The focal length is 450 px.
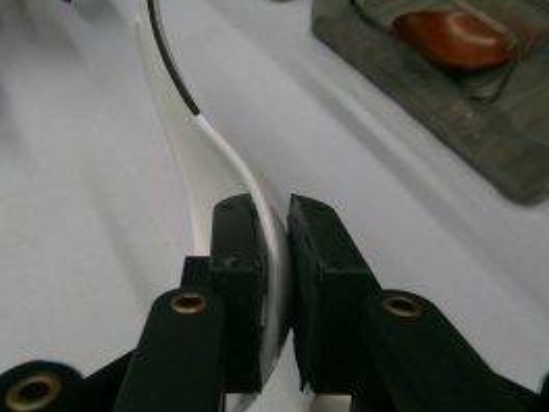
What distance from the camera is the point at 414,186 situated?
0.660 ft

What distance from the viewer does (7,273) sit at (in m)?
0.18

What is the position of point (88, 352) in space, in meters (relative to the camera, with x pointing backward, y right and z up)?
(-0.160, -0.069, -0.054)

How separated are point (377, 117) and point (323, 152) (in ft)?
0.11

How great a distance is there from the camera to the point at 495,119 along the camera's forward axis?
18.2 centimetres

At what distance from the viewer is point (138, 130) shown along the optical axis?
0.22 metres

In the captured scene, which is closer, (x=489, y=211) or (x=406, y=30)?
(x=489, y=211)

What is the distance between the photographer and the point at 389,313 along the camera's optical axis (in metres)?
0.07

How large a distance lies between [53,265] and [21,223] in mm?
28

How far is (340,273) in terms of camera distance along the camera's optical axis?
0.244 ft

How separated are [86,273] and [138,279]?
22 millimetres

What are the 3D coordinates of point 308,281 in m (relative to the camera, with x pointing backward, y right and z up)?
(-0.080, 0.006, -0.013)

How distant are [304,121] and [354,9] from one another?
0.06 metres

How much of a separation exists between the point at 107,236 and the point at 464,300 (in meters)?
0.14

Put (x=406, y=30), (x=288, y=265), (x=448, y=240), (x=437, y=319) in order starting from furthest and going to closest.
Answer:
(x=406, y=30) > (x=448, y=240) > (x=288, y=265) > (x=437, y=319)

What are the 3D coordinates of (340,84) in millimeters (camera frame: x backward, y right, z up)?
(-235, 33, 62)

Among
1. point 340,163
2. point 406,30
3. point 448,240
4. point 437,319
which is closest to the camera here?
point 437,319

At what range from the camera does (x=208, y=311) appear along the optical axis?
6.6 centimetres

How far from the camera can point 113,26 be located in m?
0.27

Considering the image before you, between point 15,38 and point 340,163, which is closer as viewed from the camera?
point 340,163

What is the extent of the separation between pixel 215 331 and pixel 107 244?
0.14m

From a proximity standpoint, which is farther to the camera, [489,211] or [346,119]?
[346,119]

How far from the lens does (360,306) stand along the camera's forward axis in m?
0.07
